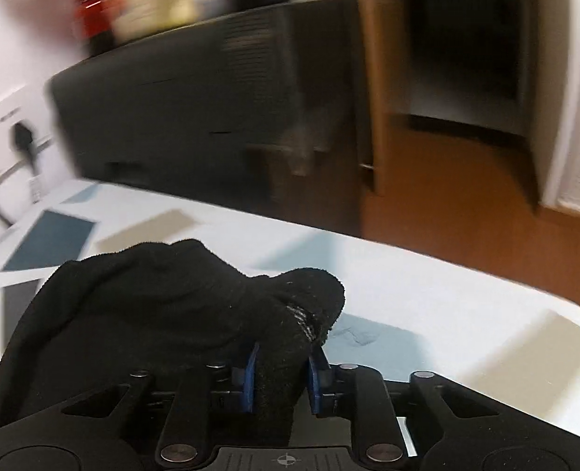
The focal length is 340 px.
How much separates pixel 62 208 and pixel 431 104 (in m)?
2.45

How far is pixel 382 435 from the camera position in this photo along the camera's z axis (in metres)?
0.06

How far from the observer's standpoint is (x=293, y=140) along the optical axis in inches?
13.56

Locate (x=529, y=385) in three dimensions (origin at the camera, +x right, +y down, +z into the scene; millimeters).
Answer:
(114, 67, 124)

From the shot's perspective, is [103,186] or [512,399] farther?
[103,186]

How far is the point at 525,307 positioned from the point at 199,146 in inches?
10.33

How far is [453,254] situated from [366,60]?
0.81m

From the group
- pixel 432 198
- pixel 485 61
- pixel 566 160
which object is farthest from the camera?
pixel 485 61

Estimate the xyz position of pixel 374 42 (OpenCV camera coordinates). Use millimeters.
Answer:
(309, -713, 1113)

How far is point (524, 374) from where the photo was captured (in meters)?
0.13

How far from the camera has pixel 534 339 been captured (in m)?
0.14

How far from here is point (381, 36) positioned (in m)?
1.18

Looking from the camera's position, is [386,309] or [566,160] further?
[566,160]

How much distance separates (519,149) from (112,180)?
217.7 centimetres

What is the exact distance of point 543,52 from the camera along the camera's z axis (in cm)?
122.4

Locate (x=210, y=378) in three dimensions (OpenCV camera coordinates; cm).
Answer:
(-2.1, 3.7, 8.5)

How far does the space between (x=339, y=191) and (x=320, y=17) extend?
252 mm

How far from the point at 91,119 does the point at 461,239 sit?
1317mm

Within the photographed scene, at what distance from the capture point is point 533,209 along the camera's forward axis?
1340 millimetres

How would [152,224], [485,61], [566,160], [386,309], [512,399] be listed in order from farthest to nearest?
[485,61], [566,160], [152,224], [386,309], [512,399]

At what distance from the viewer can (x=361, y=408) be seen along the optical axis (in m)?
0.07

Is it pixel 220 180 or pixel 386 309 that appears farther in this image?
pixel 220 180

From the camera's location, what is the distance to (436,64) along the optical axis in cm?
213.2
